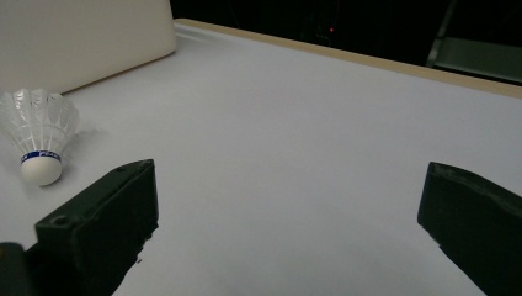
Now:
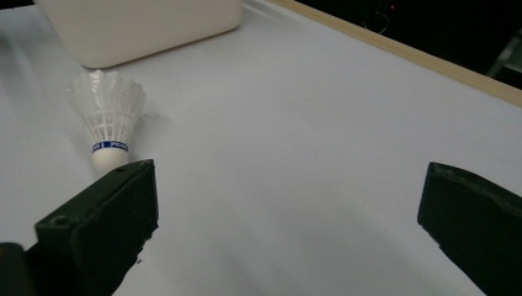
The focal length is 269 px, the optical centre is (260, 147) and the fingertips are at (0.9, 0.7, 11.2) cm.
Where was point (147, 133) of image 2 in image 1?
[83, 147]
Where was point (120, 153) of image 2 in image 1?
[51, 162]
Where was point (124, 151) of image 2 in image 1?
[56, 160]
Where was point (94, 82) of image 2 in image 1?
[18, 99]
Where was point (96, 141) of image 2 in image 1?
[24, 153]
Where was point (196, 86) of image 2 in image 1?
[133, 103]
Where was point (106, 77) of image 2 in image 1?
[31, 94]
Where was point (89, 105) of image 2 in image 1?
[14, 121]
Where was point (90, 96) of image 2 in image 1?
[14, 113]
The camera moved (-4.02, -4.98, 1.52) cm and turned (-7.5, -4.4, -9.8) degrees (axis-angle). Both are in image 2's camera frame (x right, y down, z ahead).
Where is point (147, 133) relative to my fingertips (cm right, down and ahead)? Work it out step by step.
Same point in image 1: (83, 147)
Lens distortion: small
With the camera's turn undone = (83, 147) rotated by (7.5, 4.4, 9.8) degrees = (114, 85)
Shift in y = 85 − 133 = -48 px
Pixels from centre = 85 − 147 = -62 px
Depth = (focal length × move down − pixels from centre × move ahead) / shift = (269 × (-4.98) − (-62) × 1.52) / (-48) = (-1339.62 − (-94.24)) / (-48) = -1245.38 / (-48) = 25.9 cm
Right of the camera = (x − centre x) × depth / focal length = (147 − 260) × 25.9 / 269 = -10.9 cm
Down from the camera = (y − centre y) × depth / focal length = (133 − 147) × 25.9 / 269 = -1.3 cm
Offset = (right, down, depth) − fingertips = (-10.9, -1.3, 25.9) − (0.9, 0.7, 11.2) = (-11.8, -2.0, 14.7) cm
Would closing now pinch that exact spot? no
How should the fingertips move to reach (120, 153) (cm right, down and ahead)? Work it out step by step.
Same point in image 1: (51, 162)
Lens distortion: small
With the camera's turn undone = (51, 162) rotated by (7.5, 4.4, 9.8) degrees = (84, 94)
Shift in y = 94 − 153 = -59 px
Pixels from centre = 94 − 147 = -53 px
Depth = (focal length × move down − pixels from centre × move ahead) / shift = (269 × (-4.98) − (-53) × 1.52) / (-59) = (-1339.62 − (-80.56)) / (-59) = -1259.06 / (-59) = 21.3 cm
Right of the camera ≈ -11.2 cm
Down from the camera ≈ 0.5 cm
Offset = (right, down, depth) − fingertips = (-11.2, 0.5, 21.3) − (0.9, 0.7, 11.2) = (-12.1, -0.2, 10.1) cm
Would closing now pinch that exact spot? no
